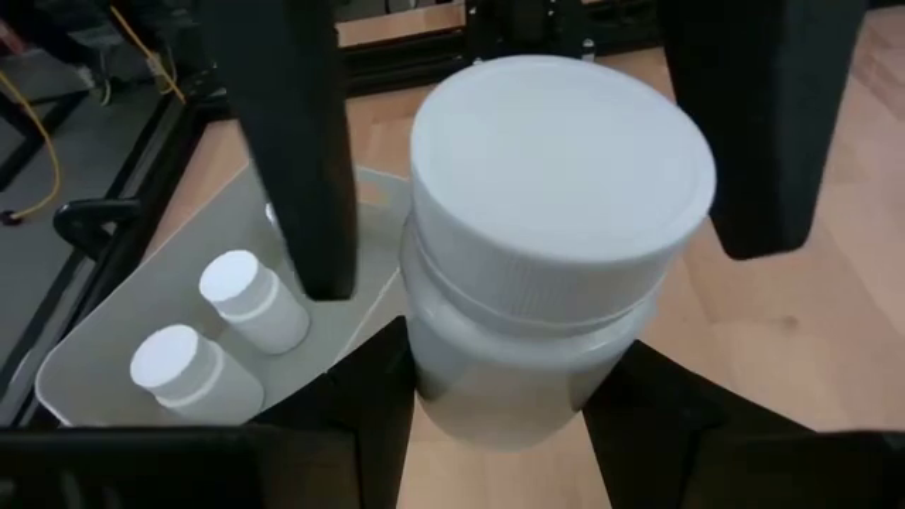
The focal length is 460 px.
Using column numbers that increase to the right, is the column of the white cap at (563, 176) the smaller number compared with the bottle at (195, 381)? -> no
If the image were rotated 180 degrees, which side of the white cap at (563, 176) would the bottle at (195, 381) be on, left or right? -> right
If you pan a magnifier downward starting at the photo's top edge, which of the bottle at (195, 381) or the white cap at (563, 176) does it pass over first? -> the white cap
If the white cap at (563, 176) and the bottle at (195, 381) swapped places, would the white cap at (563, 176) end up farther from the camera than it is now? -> yes
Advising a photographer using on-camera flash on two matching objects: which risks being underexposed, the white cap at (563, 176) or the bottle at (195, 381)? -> the bottle
